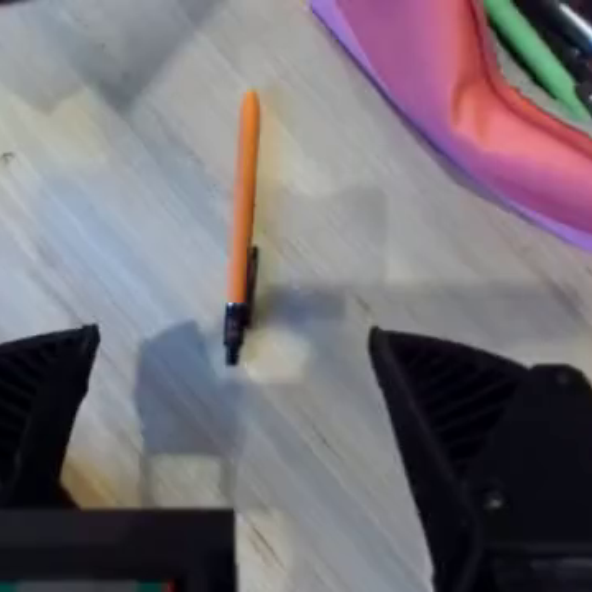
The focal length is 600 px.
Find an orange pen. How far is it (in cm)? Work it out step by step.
Pixel: (244, 252)
Opposite edges: (236, 363), (255, 92)
Apparent size = sqrt((255 - 236)^2 + (363 - 92)^2) = 272 px
Actual size: about 14.5 cm
Distance = focal length * actual size / apparent size = 600 * 14.5 / 272 = 32.0 cm
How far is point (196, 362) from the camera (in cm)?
33.7
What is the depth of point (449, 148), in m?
0.267
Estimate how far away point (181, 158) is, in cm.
33.3
